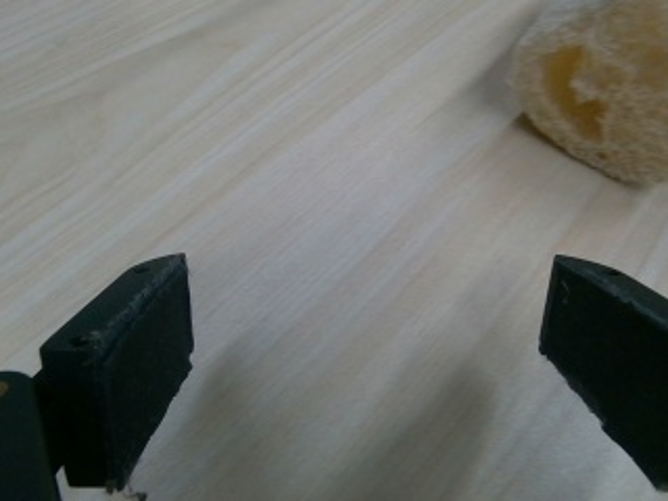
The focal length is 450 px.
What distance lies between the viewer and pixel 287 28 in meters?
0.177

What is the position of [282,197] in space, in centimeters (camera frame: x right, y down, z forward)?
(-1.6, -1.6, 13.8)

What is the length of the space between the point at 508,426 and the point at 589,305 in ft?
0.142

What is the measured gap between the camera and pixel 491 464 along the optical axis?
0.346 feet

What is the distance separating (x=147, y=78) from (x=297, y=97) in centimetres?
5.5

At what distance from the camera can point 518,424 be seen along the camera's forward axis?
4.33 inches

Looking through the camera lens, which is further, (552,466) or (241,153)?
(241,153)

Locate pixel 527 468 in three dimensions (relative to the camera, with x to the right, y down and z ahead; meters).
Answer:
(0.045, 0.051, 0.105)

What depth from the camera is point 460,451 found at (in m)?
0.106

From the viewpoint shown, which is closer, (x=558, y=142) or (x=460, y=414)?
(x=460, y=414)

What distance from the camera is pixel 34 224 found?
0.423 ft

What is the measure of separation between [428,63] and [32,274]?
15.0 centimetres

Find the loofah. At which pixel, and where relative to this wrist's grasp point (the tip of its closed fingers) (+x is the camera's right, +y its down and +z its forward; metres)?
[639,88], offset (0.071, -0.049, 0.006)

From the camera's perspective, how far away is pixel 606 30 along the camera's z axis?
4.42 inches

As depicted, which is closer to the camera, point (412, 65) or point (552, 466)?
point (552, 466)

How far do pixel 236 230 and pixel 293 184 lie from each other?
23mm

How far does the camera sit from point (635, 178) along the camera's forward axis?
140 mm

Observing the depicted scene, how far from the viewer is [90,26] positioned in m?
0.173
